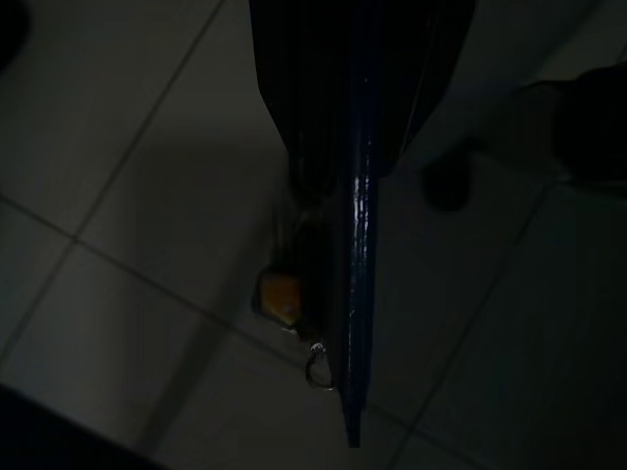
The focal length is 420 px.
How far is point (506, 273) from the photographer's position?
66.6 cm

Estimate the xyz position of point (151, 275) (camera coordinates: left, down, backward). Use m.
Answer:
(0.246, 0.061, -0.633)

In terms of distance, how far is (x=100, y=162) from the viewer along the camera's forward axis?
62.0 cm

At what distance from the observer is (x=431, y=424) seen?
2.221 ft

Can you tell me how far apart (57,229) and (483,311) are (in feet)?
2.189

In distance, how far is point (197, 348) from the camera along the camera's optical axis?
0.643 meters

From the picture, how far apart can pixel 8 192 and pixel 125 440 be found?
415 mm

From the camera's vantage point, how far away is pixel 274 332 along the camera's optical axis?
65.0cm

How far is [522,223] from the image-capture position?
66.0cm

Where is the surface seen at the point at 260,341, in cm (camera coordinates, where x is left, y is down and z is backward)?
(8.2, 16.5, -64.9)

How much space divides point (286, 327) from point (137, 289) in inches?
9.16

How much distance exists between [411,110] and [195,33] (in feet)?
2.109

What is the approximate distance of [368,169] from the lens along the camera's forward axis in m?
0.066

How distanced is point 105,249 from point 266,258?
0.244 m

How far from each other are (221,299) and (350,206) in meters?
0.602

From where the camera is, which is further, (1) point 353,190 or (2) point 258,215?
(2) point 258,215

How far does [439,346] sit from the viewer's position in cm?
66.8

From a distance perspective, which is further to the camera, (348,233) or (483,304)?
(483,304)

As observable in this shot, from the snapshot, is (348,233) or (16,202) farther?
(16,202)

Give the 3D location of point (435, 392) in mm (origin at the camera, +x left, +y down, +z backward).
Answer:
(-194, 252, -673)

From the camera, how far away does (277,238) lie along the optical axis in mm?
645
